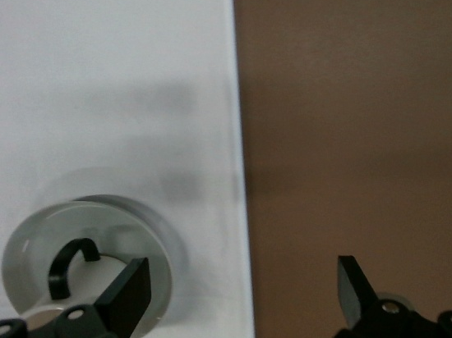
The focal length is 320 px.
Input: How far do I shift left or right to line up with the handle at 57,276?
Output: 7.0 inches left.
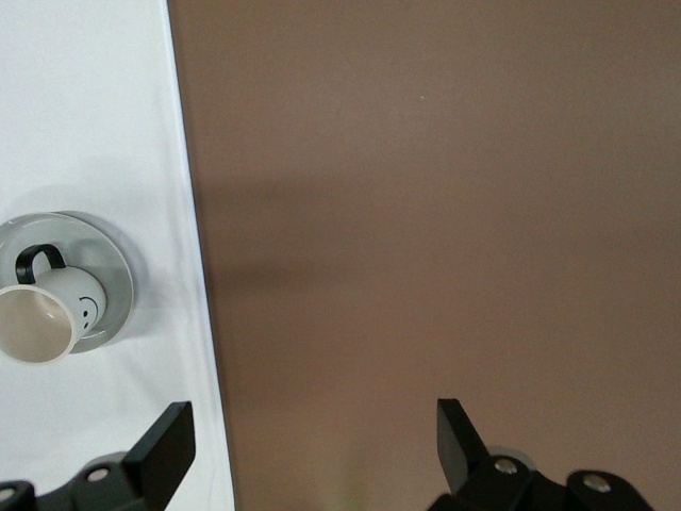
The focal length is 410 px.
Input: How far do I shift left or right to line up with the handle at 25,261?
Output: 13.2 inches left.
